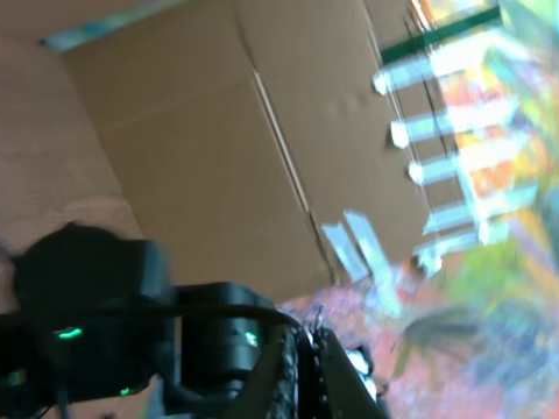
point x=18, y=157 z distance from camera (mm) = 713
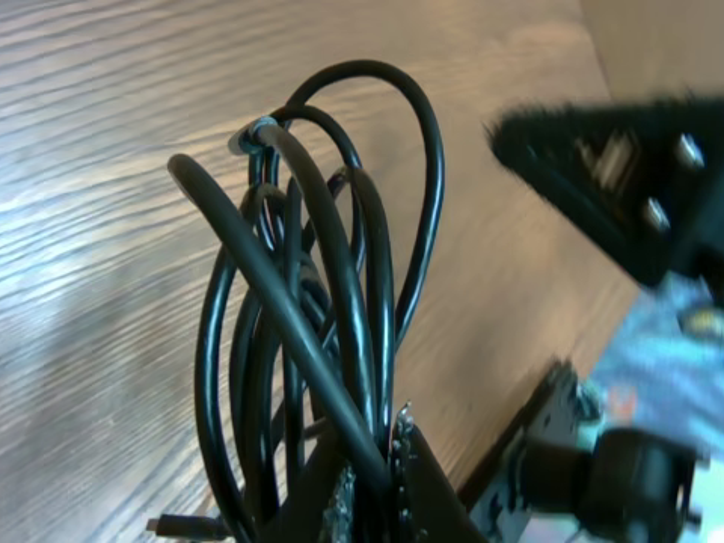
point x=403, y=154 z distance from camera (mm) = 449
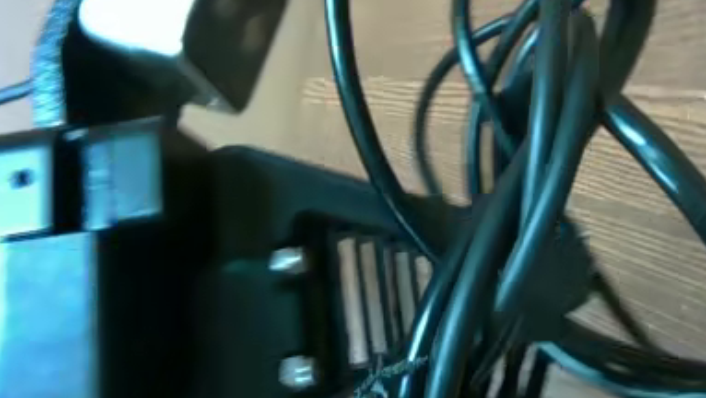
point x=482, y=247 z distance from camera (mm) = 85
